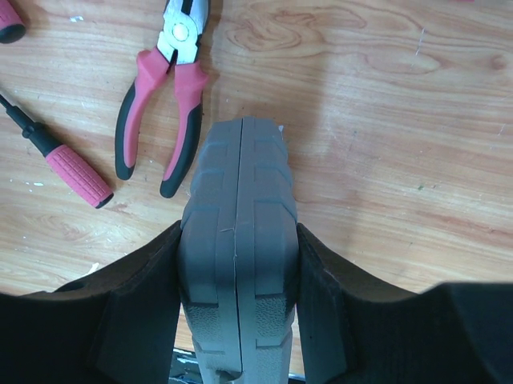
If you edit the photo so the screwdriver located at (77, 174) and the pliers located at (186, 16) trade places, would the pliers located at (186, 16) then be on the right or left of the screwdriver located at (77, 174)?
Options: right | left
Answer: left
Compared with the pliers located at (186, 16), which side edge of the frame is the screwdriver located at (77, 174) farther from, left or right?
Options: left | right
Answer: right
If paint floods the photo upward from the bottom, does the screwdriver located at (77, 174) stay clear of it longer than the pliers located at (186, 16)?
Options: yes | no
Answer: no
